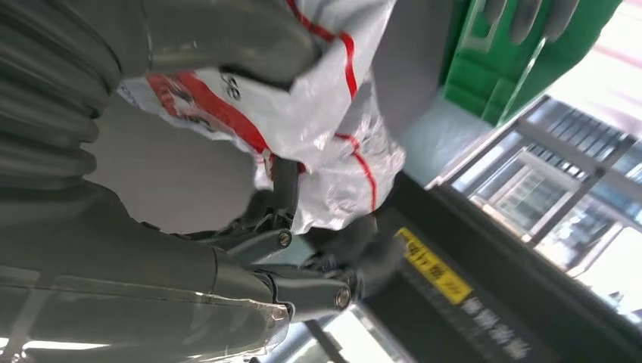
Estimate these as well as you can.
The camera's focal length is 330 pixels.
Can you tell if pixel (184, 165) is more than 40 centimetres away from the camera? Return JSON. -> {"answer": false}
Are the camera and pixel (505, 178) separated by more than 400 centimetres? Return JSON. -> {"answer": false}
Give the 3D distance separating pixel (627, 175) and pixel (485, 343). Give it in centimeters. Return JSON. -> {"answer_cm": 312.4}
